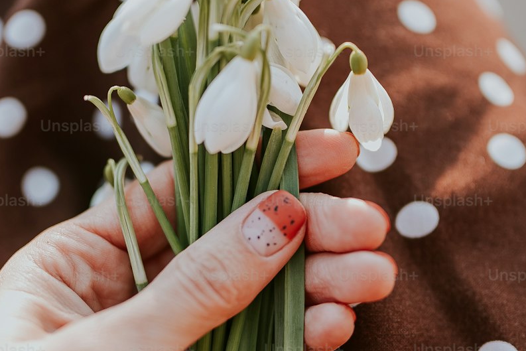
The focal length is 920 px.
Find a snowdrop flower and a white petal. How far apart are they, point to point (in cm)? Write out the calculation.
Snowdrop flower: at (148, 15), depth ≈ 19.4 cm
White petal: at (227, 108), depth ≈ 19.1 cm
Difference across the image ≈ 2.6 cm
Depth difference = 19.4 - 19.1 = 0.3 cm
Distance = sqrt(difference across the image^2 + depth difference^2) = sqrt(2.6^2 + 0.3^2) = 2.6 cm
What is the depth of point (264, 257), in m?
0.210
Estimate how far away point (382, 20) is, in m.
0.270
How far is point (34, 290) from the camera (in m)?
0.226
